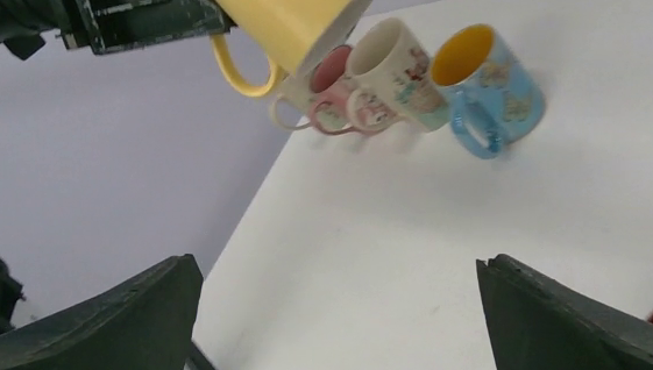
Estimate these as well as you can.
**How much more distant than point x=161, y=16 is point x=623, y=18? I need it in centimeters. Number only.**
24.5

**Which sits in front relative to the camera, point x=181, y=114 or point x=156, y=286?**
point x=156, y=286

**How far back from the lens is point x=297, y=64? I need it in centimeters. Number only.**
27.1

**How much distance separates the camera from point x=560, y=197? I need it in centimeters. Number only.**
48.9

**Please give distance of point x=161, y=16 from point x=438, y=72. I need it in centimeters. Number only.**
33.9

